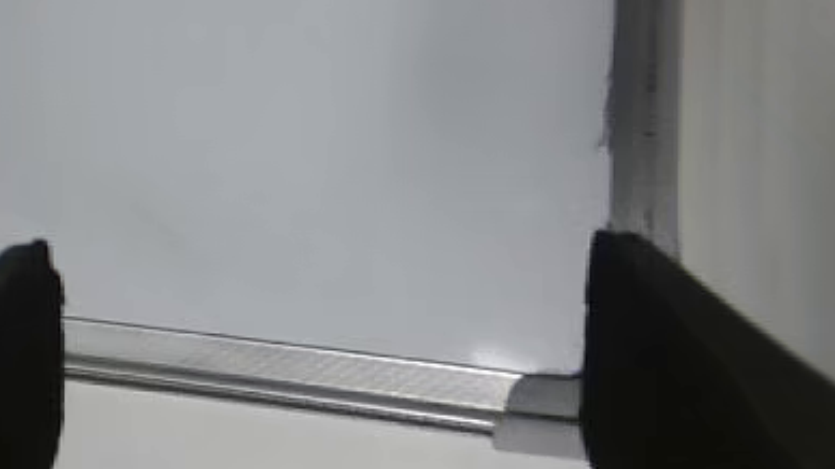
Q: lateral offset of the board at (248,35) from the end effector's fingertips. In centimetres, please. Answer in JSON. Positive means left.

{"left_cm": 1.8}

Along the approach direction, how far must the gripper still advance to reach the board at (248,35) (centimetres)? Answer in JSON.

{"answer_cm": 20.8}

